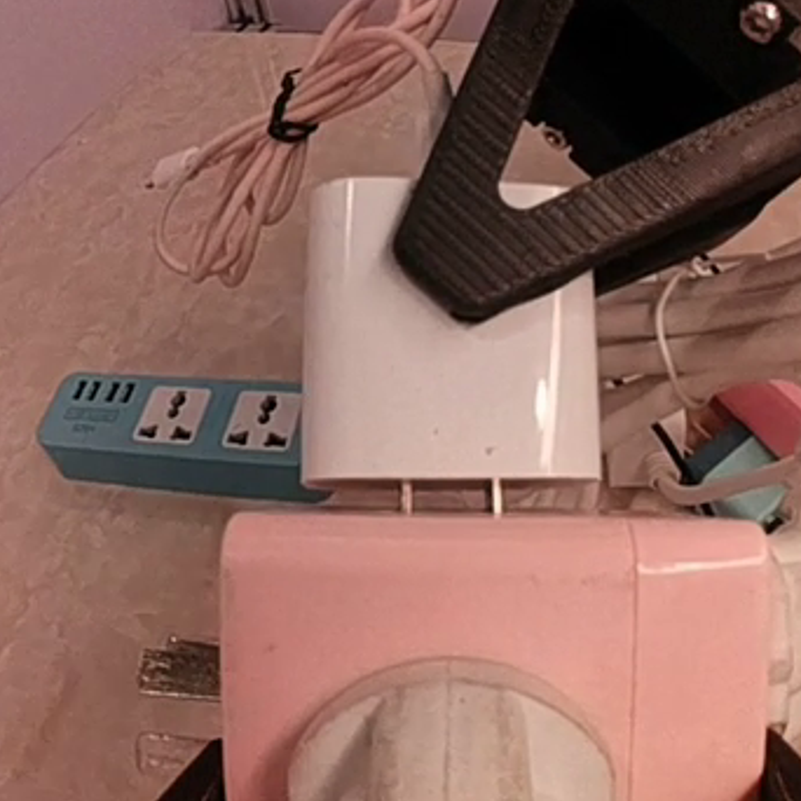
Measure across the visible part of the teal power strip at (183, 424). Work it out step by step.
Real span: about 5.4 cm
Endpoints: (180, 491), (185, 381)
Span in the image = sqrt((185 - 180)^2 + (491 - 381)^2) = 110 px
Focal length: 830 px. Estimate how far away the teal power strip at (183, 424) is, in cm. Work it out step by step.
Depth = focal length * real span / span in the image = 830 * 5.4 / 110 = 40.7 cm
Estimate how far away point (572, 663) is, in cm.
7.9
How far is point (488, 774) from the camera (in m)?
0.06
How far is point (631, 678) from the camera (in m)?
0.08
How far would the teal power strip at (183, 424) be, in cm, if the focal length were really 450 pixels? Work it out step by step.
Depth = focal length * real span / span in the image = 450 * 5.4 / 110 = 22.1 cm
